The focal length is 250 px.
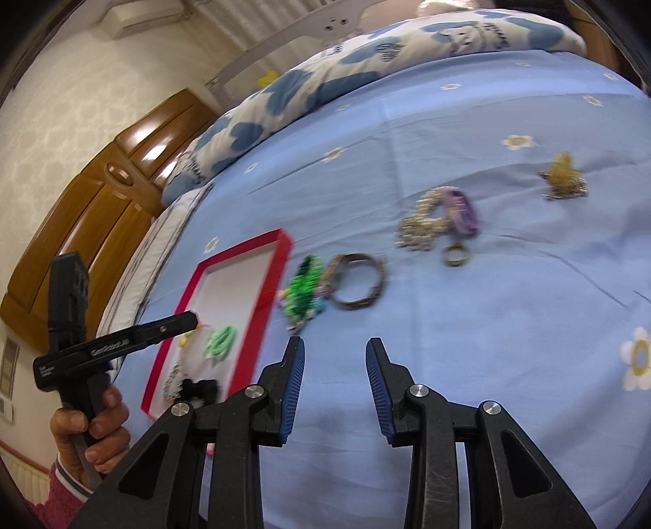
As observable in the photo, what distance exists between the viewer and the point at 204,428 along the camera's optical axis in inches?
2.47

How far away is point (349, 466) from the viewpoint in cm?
13.9

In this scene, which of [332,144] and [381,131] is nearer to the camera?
[381,131]

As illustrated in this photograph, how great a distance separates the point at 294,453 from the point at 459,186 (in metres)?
0.308

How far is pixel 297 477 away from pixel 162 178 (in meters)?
1.414

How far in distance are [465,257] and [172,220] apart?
86.1 cm

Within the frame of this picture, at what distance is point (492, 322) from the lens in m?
0.153

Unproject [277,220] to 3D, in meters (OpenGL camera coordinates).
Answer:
(-0.090, 0.099, -0.405)

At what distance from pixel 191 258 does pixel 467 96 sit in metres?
0.712

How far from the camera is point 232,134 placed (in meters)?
0.783

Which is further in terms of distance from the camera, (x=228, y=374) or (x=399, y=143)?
(x=399, y=143)

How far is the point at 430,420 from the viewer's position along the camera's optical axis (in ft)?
0.205

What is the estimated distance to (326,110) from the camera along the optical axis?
2.215ft

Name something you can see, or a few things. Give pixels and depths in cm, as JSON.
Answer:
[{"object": "tray", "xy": [243, 309], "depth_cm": 31.1}]

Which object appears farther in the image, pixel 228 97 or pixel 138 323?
pixel 228 97

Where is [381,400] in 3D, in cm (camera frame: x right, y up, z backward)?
(1.9, -4.5, -8.5)

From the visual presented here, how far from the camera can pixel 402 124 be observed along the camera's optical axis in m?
0.383

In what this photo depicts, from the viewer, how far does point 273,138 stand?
0.768 metres
